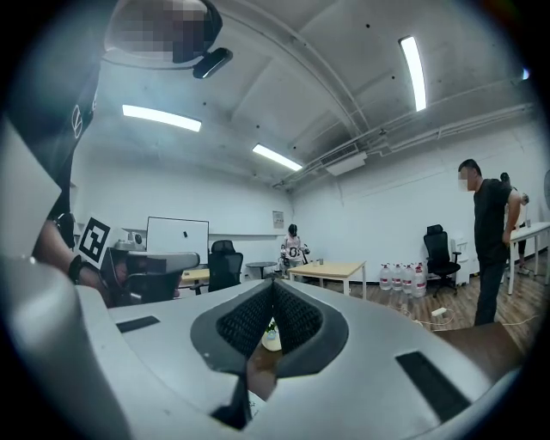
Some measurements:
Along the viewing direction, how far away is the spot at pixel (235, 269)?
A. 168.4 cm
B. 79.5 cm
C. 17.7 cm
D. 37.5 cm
A
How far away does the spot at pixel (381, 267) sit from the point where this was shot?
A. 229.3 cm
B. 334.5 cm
A
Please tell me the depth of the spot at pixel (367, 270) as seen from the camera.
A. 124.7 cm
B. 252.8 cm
B
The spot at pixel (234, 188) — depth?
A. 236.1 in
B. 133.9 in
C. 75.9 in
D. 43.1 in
B
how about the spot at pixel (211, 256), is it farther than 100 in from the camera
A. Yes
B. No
B
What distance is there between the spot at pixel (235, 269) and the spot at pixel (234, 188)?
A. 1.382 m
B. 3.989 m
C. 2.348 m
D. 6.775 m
C
